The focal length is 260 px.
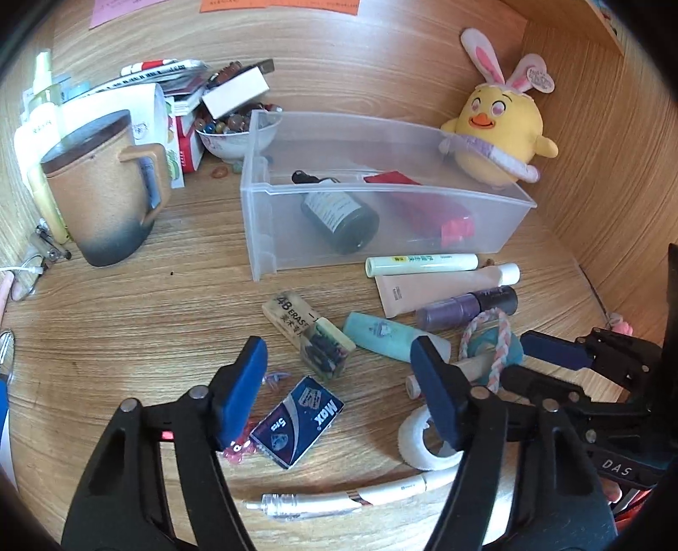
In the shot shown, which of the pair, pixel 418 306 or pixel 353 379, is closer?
pixel 353 379

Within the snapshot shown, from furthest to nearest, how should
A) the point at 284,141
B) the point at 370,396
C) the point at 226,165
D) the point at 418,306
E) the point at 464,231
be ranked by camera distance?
the point at 226,165 → the point at 284,141 → the point at 464,231 → the point at 418,306 → the point at 370,396

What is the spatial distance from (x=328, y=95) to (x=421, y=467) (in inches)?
16.80

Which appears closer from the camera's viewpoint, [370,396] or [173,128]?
[370,396]

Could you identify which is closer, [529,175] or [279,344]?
[279,344]

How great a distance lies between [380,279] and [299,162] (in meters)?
0.178

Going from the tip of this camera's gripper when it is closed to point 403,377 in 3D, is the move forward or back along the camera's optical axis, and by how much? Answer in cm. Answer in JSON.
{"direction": "forward", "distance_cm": 2.3}

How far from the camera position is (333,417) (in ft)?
0.410

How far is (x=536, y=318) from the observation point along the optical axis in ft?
0.661

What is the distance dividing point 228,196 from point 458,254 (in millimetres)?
234

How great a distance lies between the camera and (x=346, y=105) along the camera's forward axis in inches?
13.29

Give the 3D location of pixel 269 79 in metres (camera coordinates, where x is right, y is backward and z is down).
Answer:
(-0.096, -0.277, -0.269)

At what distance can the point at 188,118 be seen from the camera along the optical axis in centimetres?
21.3

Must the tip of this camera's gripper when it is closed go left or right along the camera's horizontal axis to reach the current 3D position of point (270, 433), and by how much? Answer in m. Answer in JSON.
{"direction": "left", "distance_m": 0.034}

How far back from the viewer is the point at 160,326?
0.148 metres

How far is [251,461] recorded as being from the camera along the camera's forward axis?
0.108m

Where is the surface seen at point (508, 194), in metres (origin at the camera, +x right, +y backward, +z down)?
(0.182, -0.228, -0.087)

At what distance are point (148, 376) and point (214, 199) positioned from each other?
0.609 ft

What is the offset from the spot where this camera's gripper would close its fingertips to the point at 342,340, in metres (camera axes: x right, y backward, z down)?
(0.002, -0.016, 0.003)

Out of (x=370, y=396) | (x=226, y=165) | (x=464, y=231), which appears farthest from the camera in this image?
(x=226, y=165)

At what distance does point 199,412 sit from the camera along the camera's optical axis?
0.063m

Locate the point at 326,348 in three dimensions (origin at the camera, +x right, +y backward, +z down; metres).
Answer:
(-0.007, -0.142, 0.041)

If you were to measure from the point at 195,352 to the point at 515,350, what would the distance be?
20.1cm

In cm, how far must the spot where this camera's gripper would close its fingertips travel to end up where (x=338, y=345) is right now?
1.3

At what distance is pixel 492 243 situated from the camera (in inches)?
9.27

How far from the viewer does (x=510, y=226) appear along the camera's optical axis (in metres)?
0.218

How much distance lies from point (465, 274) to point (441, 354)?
0.089m
